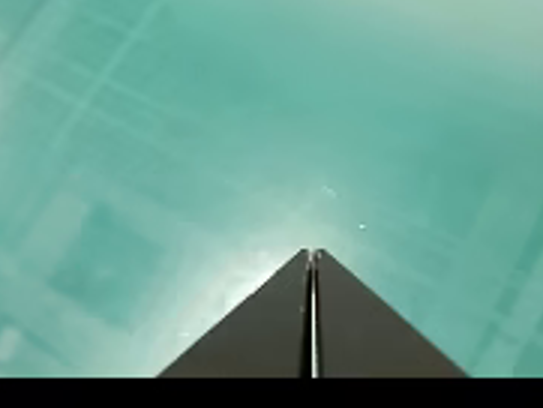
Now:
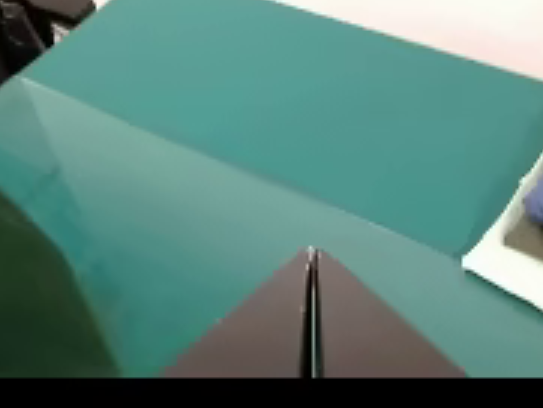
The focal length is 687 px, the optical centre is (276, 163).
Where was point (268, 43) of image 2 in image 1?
out of view
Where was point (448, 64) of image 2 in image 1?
out of view
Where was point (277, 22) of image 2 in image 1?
out of view
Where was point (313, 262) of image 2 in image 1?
on the gripper
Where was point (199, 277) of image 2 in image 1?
out of view
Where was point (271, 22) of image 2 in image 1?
out of view
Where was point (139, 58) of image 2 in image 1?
out of view
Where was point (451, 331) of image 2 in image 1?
out of view
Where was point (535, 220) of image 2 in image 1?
out of view
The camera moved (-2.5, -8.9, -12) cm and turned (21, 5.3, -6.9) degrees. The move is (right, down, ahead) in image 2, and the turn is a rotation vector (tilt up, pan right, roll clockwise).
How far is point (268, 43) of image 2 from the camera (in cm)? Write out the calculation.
Match in image 1: out of view, so can't triangulate
Depth by eye ≈ 101.8 cm
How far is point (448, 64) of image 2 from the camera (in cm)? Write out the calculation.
Match in image 1: out of view, so can't triangulate
Depth by eye ≈ 94.7 cm
